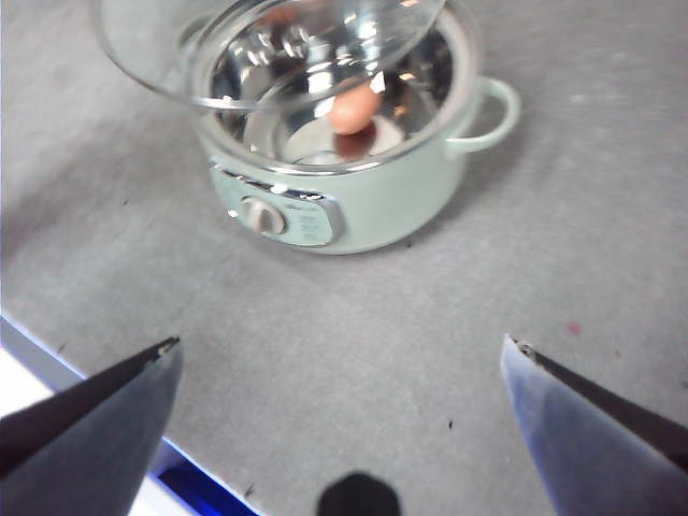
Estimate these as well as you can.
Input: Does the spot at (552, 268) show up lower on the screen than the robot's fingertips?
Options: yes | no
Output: no
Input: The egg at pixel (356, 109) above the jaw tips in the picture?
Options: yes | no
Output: yes
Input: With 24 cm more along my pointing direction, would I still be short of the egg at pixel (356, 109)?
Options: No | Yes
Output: Yes
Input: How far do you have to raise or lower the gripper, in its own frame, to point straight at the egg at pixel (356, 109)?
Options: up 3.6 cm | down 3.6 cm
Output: up 3.6 cm
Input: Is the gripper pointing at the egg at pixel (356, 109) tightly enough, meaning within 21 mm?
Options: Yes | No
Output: No
